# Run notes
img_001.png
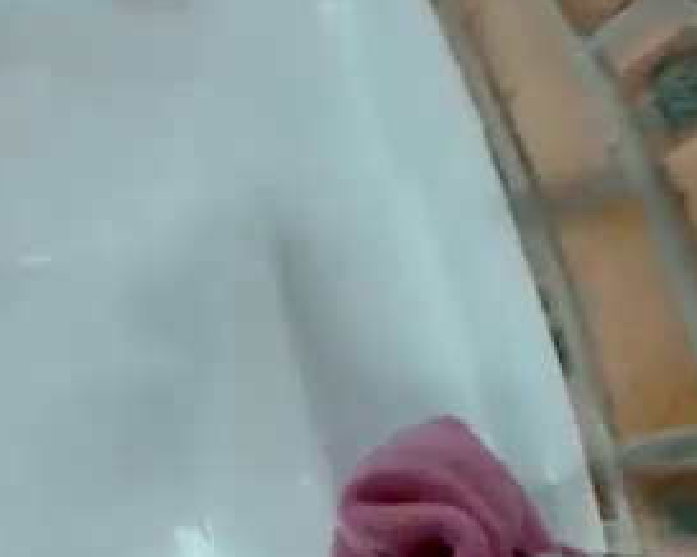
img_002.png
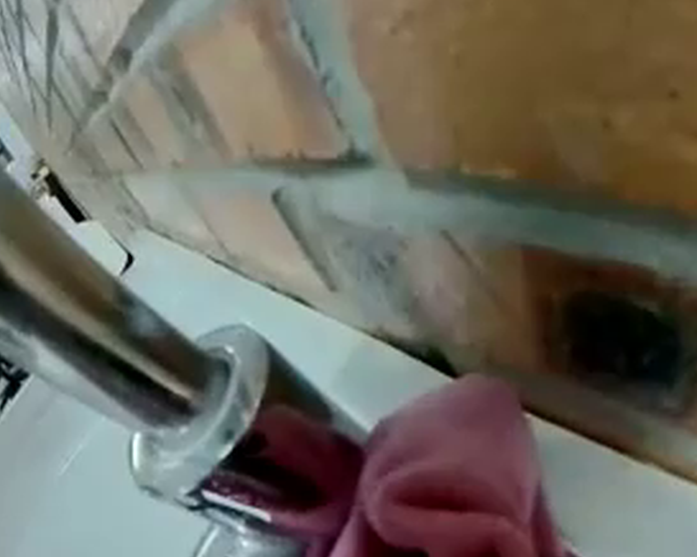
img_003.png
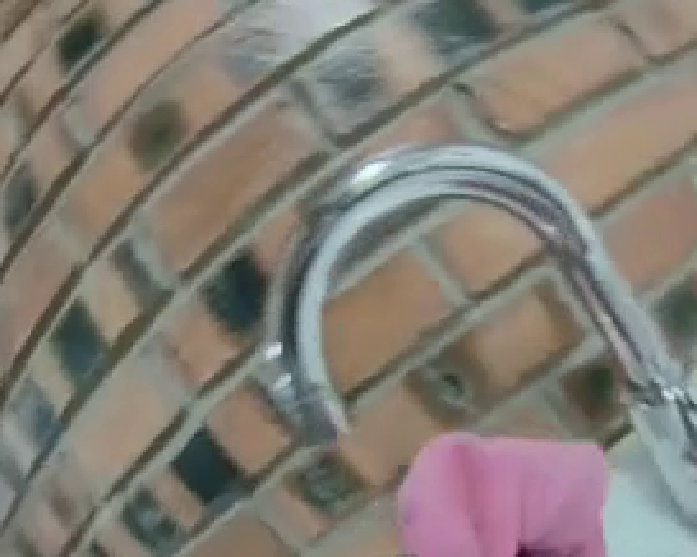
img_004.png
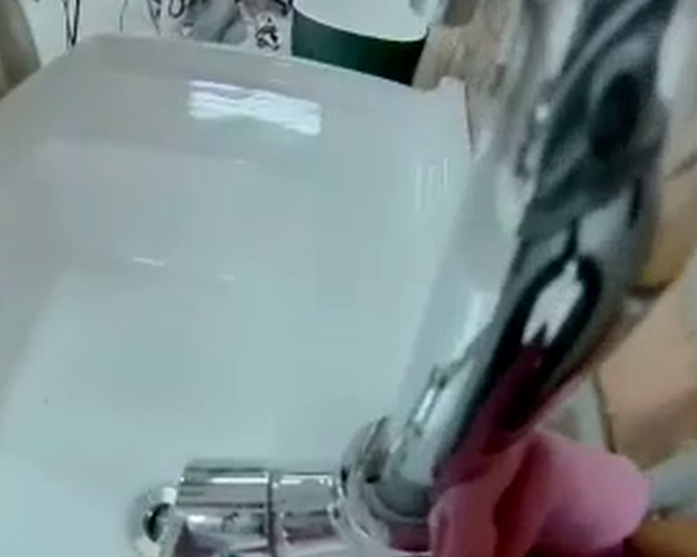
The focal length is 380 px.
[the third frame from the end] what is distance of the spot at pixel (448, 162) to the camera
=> 2.8 inches.
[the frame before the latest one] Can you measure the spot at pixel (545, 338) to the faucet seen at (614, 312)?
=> 3.1 inches.
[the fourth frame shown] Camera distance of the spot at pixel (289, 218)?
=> 14.4 inches.
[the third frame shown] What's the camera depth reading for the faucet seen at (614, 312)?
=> 5.4 inches.
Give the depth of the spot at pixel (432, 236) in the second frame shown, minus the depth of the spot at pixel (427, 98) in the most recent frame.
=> -15.9 inches.
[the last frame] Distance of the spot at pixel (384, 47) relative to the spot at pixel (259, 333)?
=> 63.6 inches.
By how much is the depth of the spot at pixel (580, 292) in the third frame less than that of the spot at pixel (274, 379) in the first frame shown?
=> 1.4 inches.
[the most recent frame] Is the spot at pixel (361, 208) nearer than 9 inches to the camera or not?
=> No.
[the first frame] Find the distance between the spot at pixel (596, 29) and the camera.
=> 6.1 inches.
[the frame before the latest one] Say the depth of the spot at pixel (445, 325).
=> 8.7 inches.
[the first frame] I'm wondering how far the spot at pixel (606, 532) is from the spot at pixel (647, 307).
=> 4.8 inches.
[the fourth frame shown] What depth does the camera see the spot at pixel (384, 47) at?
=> 61.2 inches.
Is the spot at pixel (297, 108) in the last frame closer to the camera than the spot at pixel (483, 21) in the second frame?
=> No.
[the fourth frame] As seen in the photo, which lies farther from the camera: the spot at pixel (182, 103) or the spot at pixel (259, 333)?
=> The spot at pixel (182, 103).
